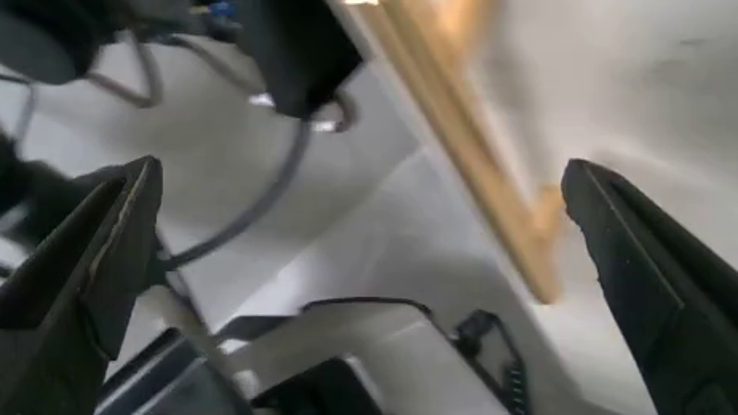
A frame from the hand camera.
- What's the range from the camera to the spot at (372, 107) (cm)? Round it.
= 81
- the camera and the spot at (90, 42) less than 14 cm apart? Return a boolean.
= False
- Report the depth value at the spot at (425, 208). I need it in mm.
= 868
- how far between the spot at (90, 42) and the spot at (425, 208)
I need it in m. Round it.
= 0.67
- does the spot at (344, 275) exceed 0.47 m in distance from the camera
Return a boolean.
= True
